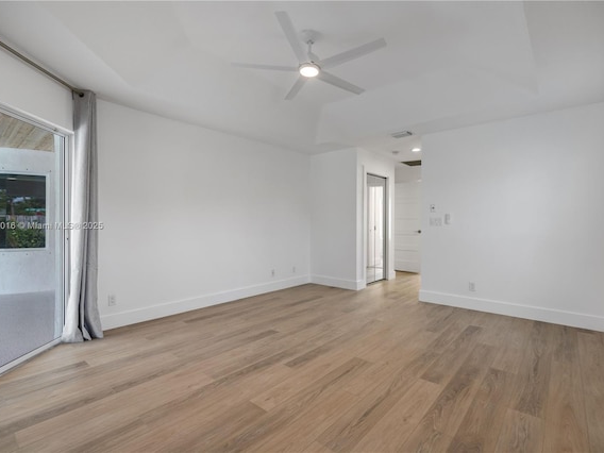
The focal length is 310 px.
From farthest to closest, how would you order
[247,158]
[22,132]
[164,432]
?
1. [247,158]
2. [22,132]
3. [164,432]

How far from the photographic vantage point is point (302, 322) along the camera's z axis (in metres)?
3.84

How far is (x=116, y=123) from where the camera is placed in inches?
145

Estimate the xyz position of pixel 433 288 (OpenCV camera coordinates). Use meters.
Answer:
(2.03, 0.96, 4.71)

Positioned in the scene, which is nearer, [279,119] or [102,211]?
[102,211]

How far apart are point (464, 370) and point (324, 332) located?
1.44 m

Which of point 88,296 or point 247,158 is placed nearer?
point 88,296

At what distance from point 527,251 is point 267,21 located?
159 inches

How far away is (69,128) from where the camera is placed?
10.9ft

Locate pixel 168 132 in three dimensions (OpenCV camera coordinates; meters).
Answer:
(-1.77, -1.25, 4.14)

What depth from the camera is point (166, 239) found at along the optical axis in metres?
4.15

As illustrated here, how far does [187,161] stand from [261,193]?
1.40m

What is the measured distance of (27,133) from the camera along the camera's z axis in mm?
2974

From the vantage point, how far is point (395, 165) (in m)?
7.48

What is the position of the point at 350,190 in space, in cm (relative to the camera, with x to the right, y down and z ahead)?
(90, -66, 572)

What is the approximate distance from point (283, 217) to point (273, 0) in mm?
3670

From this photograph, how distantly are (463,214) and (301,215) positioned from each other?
9.55 feet

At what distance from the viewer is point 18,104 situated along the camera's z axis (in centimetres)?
268

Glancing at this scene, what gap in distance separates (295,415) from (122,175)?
3289mm

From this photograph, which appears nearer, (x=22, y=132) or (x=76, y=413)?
(x=76, y=413)

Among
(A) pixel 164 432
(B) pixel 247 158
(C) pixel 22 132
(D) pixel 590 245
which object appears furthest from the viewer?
(B) pixel 247 158

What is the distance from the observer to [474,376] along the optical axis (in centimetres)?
248

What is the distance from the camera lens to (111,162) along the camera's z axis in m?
3.65
